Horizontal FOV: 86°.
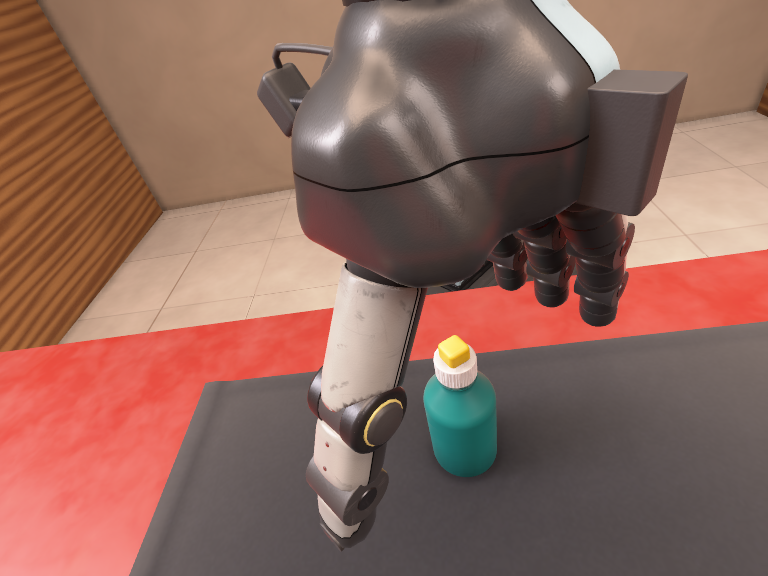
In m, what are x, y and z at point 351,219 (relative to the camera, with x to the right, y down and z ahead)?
(-0.009, -0.018, 0.110)

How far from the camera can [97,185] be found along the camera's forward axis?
218.2 cm

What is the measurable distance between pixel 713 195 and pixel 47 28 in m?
3.183

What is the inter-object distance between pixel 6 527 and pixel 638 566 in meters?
0.514

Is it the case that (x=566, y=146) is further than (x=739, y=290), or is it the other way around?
(x=739, y=290)

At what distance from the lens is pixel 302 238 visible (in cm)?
213.9

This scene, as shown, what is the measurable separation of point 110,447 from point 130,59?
2423 mm

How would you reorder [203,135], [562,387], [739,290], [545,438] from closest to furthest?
[545,438]
[562,387]
[739,290]
[203,135]

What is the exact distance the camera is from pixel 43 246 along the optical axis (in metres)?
1.827

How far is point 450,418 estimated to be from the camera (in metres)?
0.280

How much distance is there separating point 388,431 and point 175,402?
37.7 cm

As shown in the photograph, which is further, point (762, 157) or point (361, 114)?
point (762, 157)

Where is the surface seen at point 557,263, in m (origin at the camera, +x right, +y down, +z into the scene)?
(0.099, -0.014, 0.235)

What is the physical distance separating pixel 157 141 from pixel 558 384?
2.698 m

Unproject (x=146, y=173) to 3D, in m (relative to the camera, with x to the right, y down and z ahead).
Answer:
(-1.465, -0.706, 2.550)

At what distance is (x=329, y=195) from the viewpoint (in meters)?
0.110

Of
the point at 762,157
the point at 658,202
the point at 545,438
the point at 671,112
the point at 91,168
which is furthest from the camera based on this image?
the point at 91,168

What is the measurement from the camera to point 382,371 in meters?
0.142

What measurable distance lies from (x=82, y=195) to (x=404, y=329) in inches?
98.75

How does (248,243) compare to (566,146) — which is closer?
(566,146)

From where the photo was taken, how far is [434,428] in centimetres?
29.8

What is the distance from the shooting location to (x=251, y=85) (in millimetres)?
2223

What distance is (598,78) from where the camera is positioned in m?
0.099
